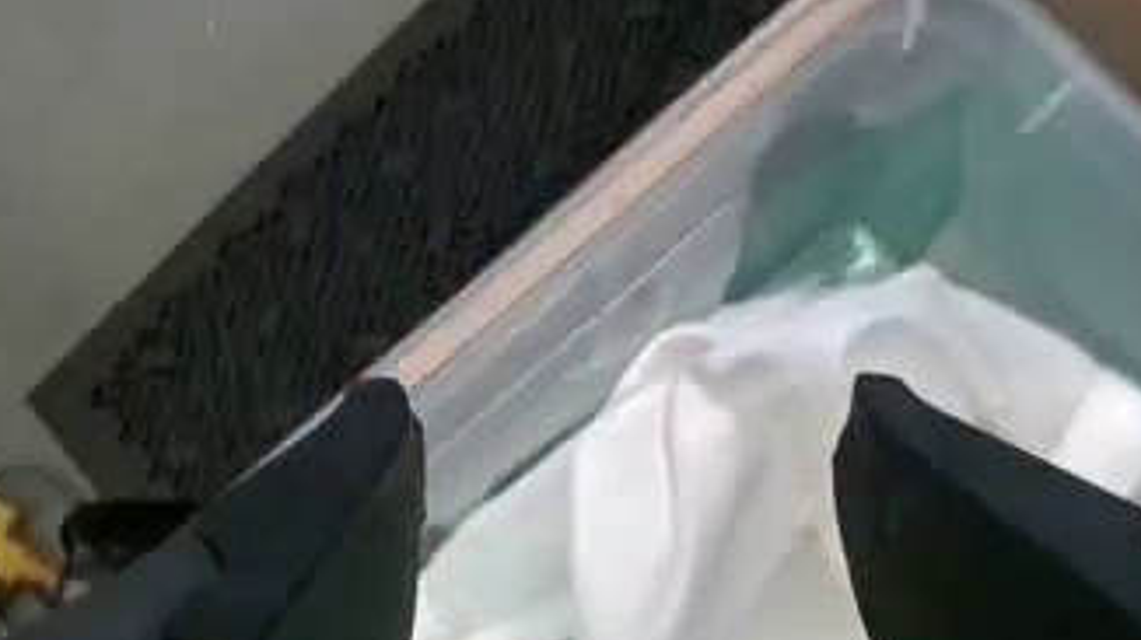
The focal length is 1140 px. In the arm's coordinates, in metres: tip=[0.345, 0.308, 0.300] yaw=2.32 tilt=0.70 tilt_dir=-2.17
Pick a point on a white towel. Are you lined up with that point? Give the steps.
White towel: pixel (645, 561)
Where the gripper would land if lowered vertically: (700, 550)
Error right in the image ≈ -0.014 m
Error up in the image ≈ -0.002 m
Image right, in the arm's axes = (cos(yaw), sin(yaw)) = (cos(2.32), sin(2.32)) = (-0.681, 0.732)
Image up, in the arm's axes = (-sin(yaw), cos(yaw)) = (-0.732, -0.681)
Move = error right * image right + error up * image up = -0.014 * (-0.681, 0.732) + (-0.002) * (-0.732, -0.681) = (0.011, -0.009) m
Target = tip + move = (0.345, 0.308) + (0.011, -0.009) = (0.356, 0.299) m
Distance to move = sqrt(0.011^2 + (-0.009)^2) = 0.014 m
Lined up (within 0.02 m)? 0.014 < 0.02, so yes
